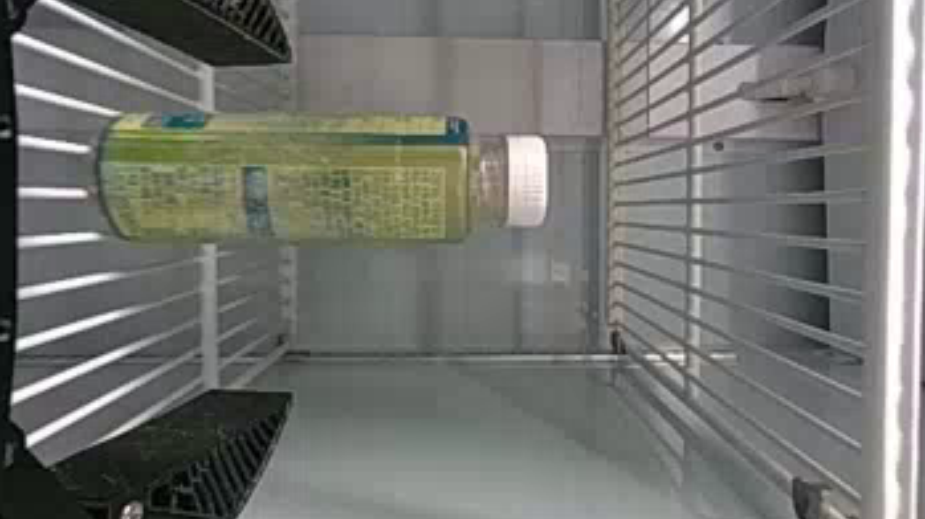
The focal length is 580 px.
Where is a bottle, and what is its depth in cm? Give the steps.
Pixel: (284, 178)
Endpoints: (96, 178), (547, 178)
Span in pixels = 547 − 96 = 451 px
Actual span ≈ 17.6 cm
Distance from the camera = focal length × actual span / span in pixels = 580 × 17.6 / 451 = 22.6 cm
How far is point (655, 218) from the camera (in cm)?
52.6
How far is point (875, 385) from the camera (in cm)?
17.5
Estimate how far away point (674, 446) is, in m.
0.31
